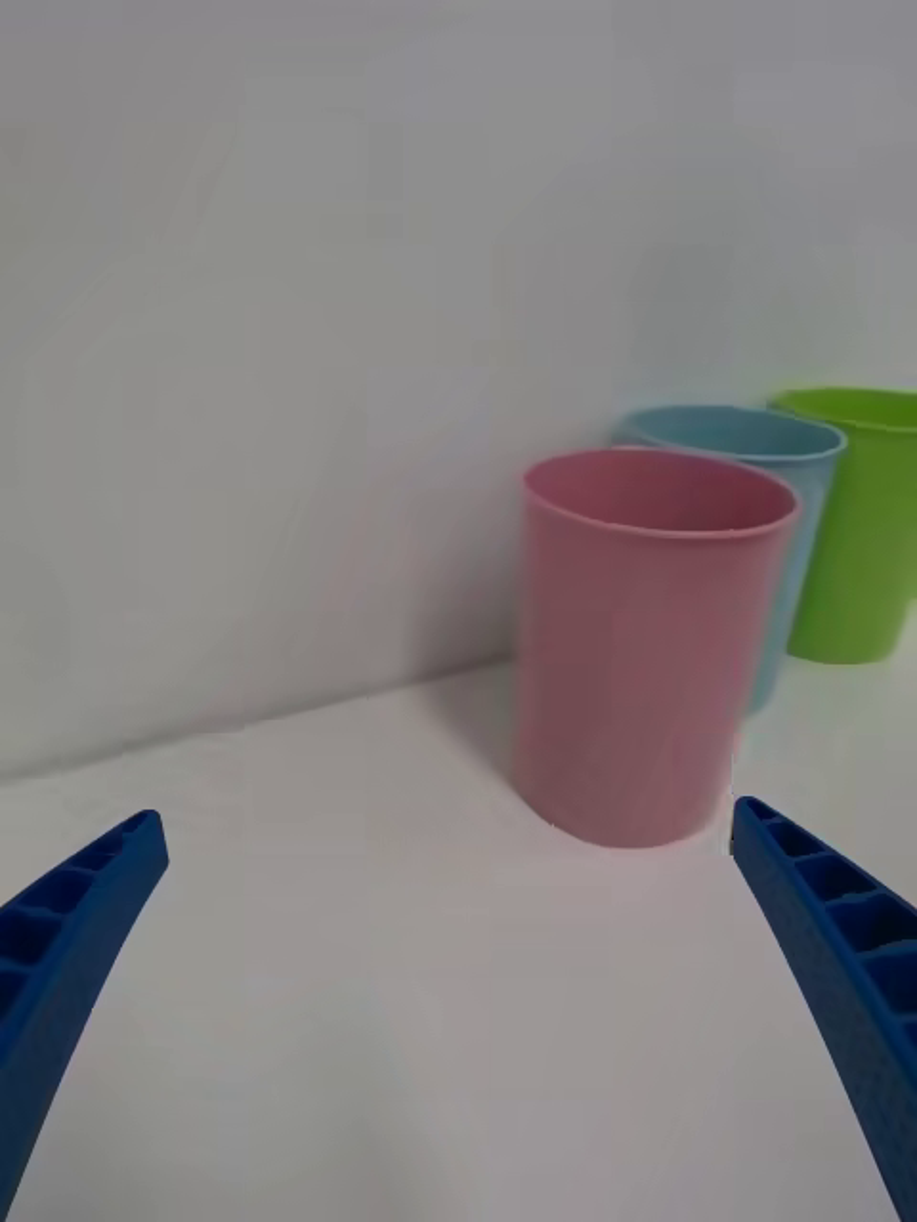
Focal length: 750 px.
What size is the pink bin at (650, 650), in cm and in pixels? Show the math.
Actual size ≈ 26.8 cm
Opposite edges: (647, 846), (662, 449)
Size in pixels = √((662 − 647)² + (846 − 449)²) = 397 px
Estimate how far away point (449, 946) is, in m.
0.42
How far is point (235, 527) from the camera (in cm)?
53.5
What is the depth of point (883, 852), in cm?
47.7
